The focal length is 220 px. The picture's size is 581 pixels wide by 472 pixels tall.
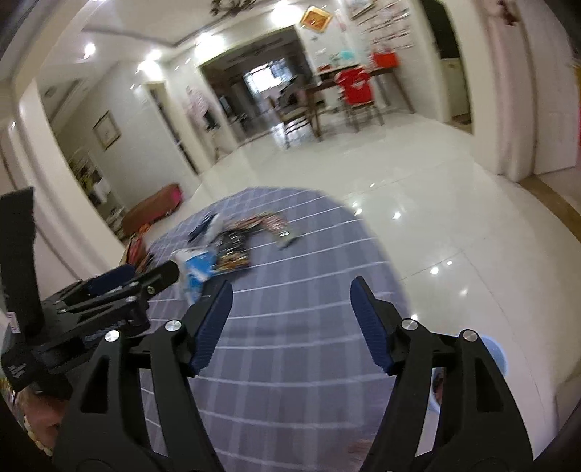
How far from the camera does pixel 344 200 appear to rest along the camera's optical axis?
4.975 feet

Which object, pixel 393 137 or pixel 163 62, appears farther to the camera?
pixel 163 62

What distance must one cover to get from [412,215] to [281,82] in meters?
4.61

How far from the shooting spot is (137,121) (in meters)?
2.42

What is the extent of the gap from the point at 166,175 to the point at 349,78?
2822mm

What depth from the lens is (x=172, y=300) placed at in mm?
287

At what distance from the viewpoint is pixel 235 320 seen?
21.7 cm

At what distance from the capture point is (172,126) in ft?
11.25

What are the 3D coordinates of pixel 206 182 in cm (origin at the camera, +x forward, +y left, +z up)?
(334.0, 133.5, 68.4)

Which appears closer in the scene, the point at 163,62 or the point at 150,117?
the point at 150,117

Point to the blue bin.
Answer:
(496, 354)

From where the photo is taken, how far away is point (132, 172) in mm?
2771

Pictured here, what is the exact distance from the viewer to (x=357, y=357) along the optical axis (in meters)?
0.15

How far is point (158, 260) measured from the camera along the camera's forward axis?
15.63 inches

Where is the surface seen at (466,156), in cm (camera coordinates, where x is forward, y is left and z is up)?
(134.3, -141.7, 55.8)

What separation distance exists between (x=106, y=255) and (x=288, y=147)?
2.57 m

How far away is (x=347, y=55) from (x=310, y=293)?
14.891 ft

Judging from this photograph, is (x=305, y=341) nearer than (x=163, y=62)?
Yes
